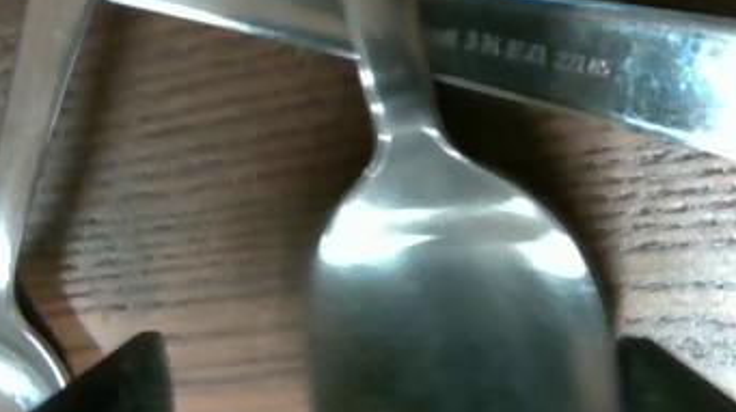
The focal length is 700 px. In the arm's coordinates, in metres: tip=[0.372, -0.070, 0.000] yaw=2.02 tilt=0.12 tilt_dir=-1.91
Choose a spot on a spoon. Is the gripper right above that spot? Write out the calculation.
Spoon: at (460, 346)
Where the gripper would land: (387, 370)
Error right in the image ~ 0.010 m
Error up in the image ~ 0.006 m
Image right, in the arm's axes = (cos(yaw), sin(yaw)) = (cos(2.02), sin(2.02)) = (-0.434, 0.901)
Image up, in the arm's axes = (-sin(yaw), cos(yaw)) = (-0.901, -0.434)
Move = error right * image right + error up * image up = 0.010 * (-0.434, 0.901) + 0.006 * (-0.901, -0.434) = (-0.010, 0.006) m
Target = tip + move = (0.372, -0.070) + (-0.010, 0.006) = (0.362, -0.064) m
Distance to move = sqrt((-0.010)**2 + 0.006**2) = 0.012 m
Lined up (within 0.02 m)? 0.012 < 0.02, so yes
